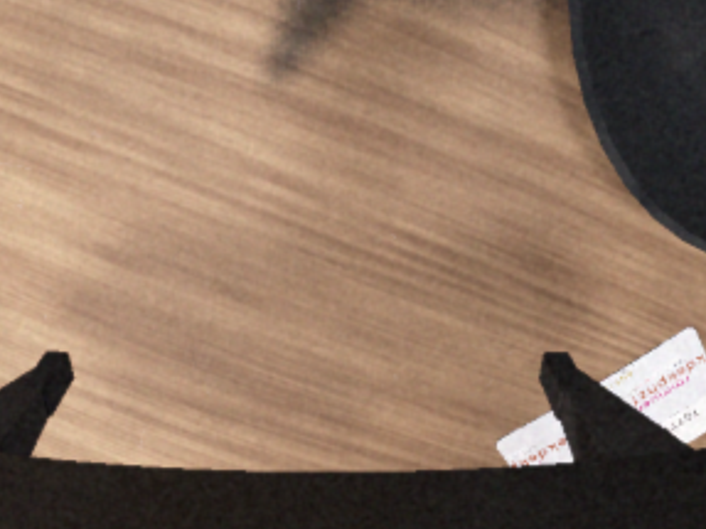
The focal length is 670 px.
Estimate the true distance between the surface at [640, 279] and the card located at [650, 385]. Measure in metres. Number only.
0.046

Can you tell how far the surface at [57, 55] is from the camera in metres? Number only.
0.183

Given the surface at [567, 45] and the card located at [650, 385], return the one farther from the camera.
card located at [650, 385]

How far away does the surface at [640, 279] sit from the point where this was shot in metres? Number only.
0.213

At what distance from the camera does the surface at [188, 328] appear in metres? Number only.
0.222

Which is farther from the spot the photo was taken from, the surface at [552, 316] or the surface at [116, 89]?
surface at [552, 316]

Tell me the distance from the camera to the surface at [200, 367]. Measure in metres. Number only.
0.228

